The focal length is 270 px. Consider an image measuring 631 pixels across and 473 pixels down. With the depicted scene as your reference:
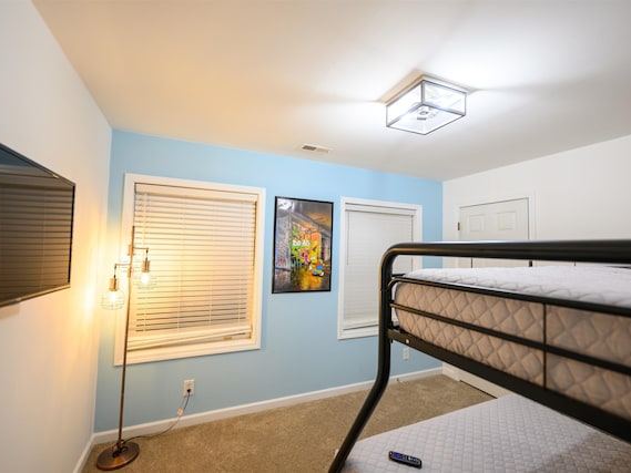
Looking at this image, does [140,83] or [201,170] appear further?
[201,170]

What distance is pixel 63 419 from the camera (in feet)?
4.60

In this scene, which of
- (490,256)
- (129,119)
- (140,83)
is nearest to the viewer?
(490,256)

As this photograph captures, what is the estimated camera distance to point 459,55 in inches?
47.4

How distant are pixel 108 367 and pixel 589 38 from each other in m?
3.29

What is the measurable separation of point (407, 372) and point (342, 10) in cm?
334

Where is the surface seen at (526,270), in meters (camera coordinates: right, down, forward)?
(0.86, 0.14, 1.11)

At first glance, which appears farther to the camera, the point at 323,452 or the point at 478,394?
the point at 478,394

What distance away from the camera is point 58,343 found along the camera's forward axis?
131cm

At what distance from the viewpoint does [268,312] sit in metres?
2.45

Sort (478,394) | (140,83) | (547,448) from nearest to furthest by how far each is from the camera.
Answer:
(547,448), (140,83), (478,394)

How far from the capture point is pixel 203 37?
1.13m

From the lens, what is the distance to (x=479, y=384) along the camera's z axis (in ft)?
9.40

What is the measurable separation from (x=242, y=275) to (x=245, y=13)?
74.5 inches

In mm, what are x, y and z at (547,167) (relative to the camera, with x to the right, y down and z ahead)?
(2091, -620, 2463)

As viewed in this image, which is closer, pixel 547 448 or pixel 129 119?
pixel 547 448

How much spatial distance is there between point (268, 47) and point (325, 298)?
214cm

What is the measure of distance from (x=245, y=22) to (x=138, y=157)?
153 centimetres

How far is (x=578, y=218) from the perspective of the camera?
2271 millimetres

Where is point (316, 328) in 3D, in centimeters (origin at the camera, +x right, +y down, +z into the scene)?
(1, 91, 265)

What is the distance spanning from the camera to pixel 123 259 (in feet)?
6.39

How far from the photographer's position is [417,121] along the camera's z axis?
1698mm

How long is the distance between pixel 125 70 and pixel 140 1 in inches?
19.6
